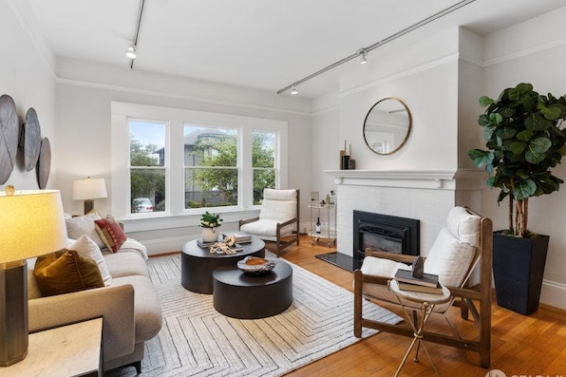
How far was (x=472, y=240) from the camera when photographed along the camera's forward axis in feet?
6.53

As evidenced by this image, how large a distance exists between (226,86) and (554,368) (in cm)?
514

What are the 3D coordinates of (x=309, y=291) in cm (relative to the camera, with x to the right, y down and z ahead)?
(28, 112, 318)

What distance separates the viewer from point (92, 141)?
13.3 ft

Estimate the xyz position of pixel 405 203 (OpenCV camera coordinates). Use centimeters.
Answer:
(150, 19, 360)

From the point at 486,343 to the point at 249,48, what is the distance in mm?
3719

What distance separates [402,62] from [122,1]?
3.11 meters

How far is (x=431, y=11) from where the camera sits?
2.87 meters

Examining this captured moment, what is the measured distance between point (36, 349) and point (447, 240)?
2571 mm

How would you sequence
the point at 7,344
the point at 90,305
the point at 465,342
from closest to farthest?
the point at 7,344, the point at 90,305, the point at 465,342

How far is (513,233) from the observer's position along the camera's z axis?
287 cm

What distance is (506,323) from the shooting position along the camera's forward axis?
2.56 meters

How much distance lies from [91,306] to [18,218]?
671mm

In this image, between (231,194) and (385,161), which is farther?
(231,194)

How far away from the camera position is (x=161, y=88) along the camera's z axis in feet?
14.9

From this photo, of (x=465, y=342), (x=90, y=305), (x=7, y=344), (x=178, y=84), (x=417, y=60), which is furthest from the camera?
(x=178, y=84)

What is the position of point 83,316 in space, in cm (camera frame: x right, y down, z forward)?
(-106, 68, 151)

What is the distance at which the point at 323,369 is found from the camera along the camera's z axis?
1929 mm

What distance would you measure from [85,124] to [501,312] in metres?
5.37

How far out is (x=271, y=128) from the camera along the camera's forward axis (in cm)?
560

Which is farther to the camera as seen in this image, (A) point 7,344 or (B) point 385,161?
(B) point 385,161

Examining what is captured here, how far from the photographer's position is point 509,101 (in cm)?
271
